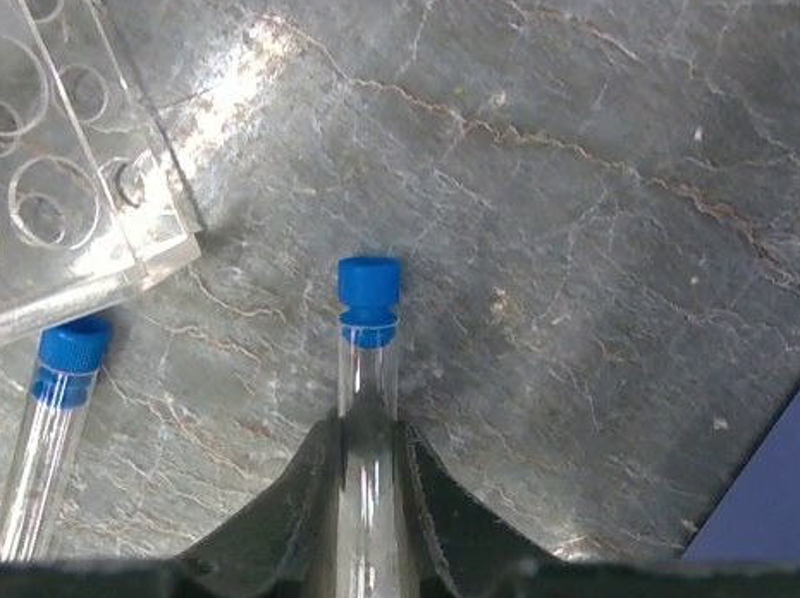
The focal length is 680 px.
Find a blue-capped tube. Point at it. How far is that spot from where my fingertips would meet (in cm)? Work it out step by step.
Where the fingertips would meet: pixel (368, 435), depth ~ 14.9 cm
Blue-capped tube: pixel (73, 347), depth ~ 13.7 cm
Forward = object depth - fingertip depth = 13.7 - 14.9 = -1.2 cm
Right of the fingertips ~ -6.0 cm
Down from the fingertips ~ -1.9 cm
Straight-line distance = sqrt(forward**2 + right**2 + down**2) = sqrt((-1.2)**2 + (-6.0)**2 + (-1.9)**2) = 6.4 cm
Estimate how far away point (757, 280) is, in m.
0.14
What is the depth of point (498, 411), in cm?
15.0
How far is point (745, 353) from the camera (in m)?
0.14
